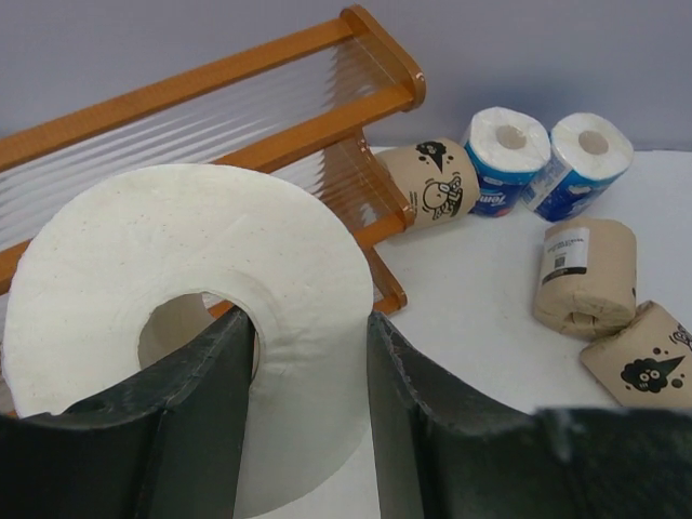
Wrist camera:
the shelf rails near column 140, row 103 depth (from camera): 33.3 cm.
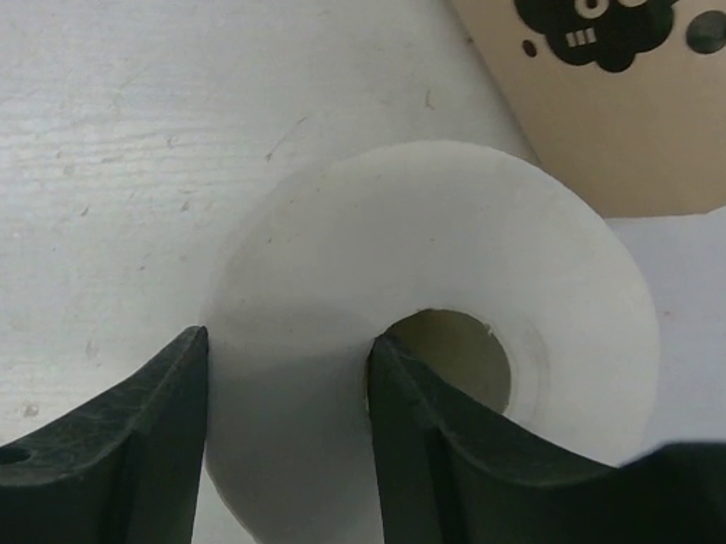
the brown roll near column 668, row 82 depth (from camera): 16.6 cm.
